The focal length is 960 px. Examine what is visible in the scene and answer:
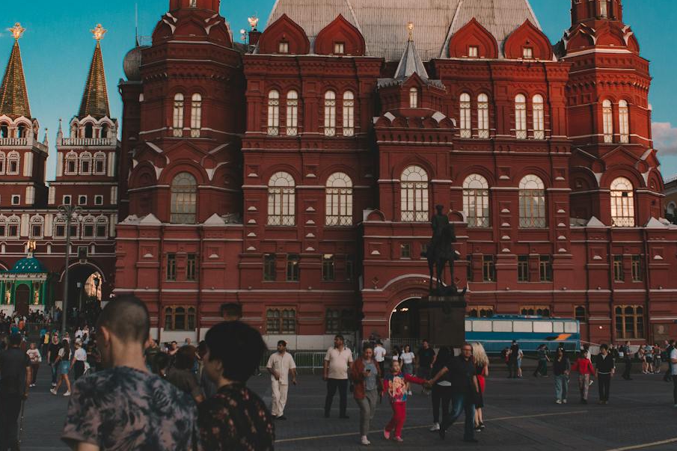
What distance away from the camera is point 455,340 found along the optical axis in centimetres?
3236

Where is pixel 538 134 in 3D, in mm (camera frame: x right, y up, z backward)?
(13466, 6118, -63468)

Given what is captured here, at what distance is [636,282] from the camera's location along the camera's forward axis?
203ft

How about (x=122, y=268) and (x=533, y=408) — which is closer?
(x=533, y=408)

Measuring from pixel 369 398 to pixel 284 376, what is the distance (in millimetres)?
1983

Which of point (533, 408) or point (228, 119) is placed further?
point (228, 119)

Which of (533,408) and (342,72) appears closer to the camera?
(533,408)

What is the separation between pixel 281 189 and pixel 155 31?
45.1 feet

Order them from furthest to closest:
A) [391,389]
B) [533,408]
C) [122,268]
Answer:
[122,268], [533,408], [391,389]

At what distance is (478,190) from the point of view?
62143mm

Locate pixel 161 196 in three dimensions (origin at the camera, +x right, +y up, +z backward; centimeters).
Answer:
(-1105, 188, -6073)

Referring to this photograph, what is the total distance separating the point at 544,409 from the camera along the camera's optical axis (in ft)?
88.4

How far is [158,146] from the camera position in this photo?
61.4 m

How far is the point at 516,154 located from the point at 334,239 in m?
13.3

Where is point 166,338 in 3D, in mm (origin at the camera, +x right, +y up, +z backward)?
(-10311, -6722, -59207)

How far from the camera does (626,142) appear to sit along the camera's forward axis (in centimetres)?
6395

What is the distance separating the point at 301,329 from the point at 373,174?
10653 mm

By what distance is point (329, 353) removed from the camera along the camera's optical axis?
78.0 feet

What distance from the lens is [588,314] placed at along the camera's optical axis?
61035 mm

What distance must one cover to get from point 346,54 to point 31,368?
39.7 meters

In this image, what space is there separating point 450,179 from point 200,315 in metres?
17.6

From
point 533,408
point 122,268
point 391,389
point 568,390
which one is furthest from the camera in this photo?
point 122,268

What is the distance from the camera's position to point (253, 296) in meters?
59.9
